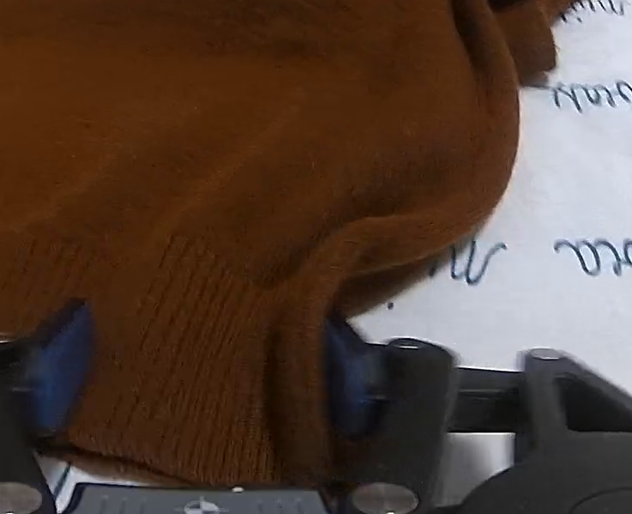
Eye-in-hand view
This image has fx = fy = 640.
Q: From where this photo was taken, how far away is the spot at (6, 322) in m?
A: 0.147
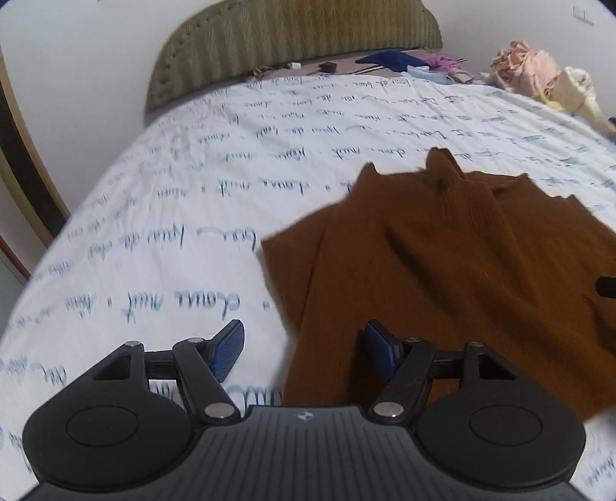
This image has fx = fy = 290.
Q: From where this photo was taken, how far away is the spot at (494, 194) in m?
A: 0.270
